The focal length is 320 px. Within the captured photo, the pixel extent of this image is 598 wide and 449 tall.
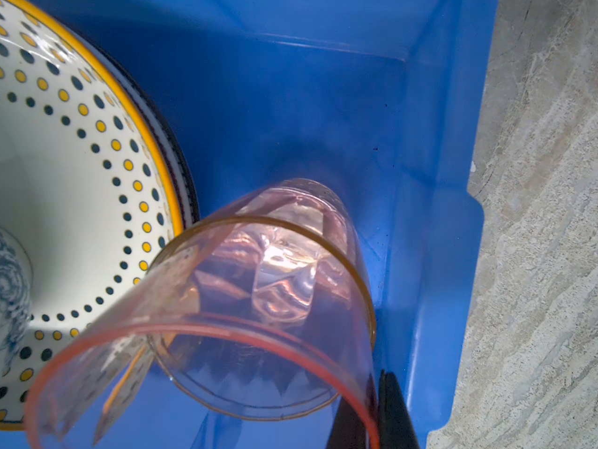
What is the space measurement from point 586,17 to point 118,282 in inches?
12.13

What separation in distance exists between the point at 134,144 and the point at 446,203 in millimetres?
154

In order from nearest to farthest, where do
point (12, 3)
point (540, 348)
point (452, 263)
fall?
1. point (452, 263)
2. point (12, 3)
3. point (540, 348)

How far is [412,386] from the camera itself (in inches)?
4.63

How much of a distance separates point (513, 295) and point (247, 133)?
20.2cm

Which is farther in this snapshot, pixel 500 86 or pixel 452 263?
pixel 500 86

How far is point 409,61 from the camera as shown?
0.549 ft

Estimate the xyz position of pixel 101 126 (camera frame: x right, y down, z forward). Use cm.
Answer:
(-9.5, -4.7, 18.3)

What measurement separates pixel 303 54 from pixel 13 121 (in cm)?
14.9

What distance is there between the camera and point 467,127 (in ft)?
0.31

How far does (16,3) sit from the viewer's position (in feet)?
0.48

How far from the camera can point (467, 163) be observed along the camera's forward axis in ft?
0.32

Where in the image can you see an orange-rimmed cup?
[348, 268]

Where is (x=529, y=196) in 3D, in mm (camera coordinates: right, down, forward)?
(149, -17, 179)

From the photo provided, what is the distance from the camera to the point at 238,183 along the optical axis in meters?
0.21

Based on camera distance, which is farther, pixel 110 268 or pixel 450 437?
pixel 450 437

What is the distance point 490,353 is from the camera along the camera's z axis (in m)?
0.21

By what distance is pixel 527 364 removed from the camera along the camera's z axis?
0.20 meters
